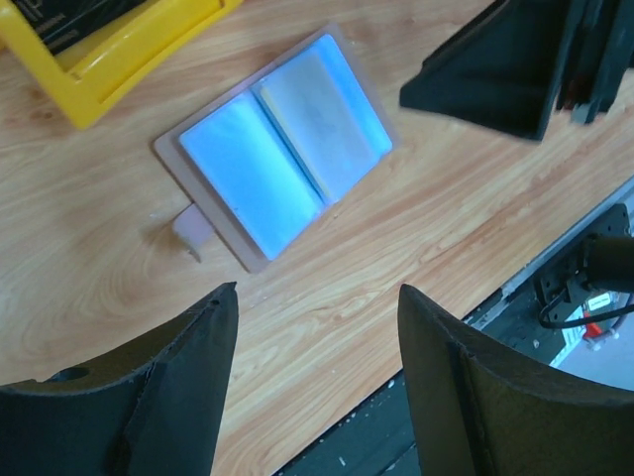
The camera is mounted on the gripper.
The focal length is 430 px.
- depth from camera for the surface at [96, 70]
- The depth is 19.8 cm.
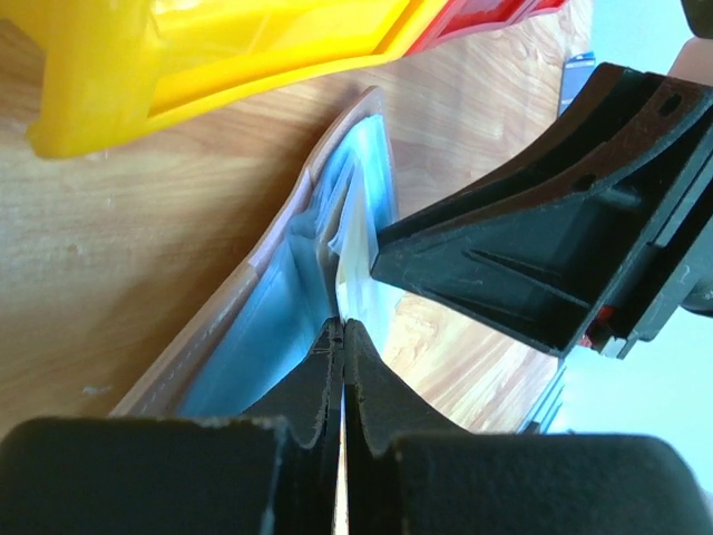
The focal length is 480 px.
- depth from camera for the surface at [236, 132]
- The depth is 14.6 cm.
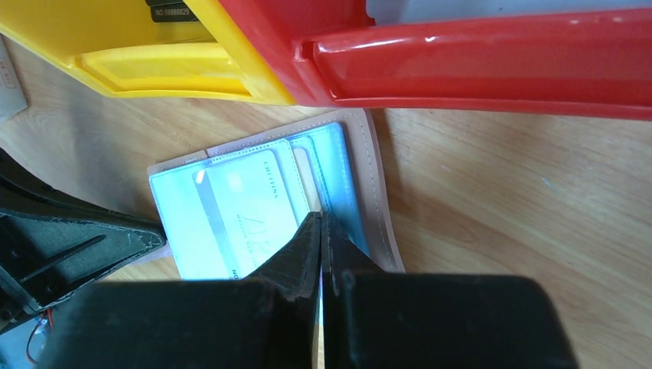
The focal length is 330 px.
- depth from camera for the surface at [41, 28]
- The depth is 13.6 cm.
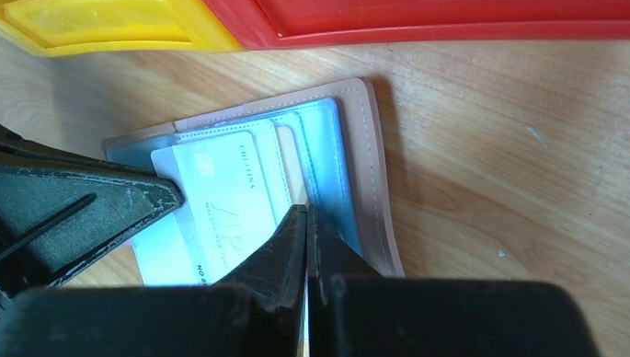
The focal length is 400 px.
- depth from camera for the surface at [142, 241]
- The depth is 20.5 cm.
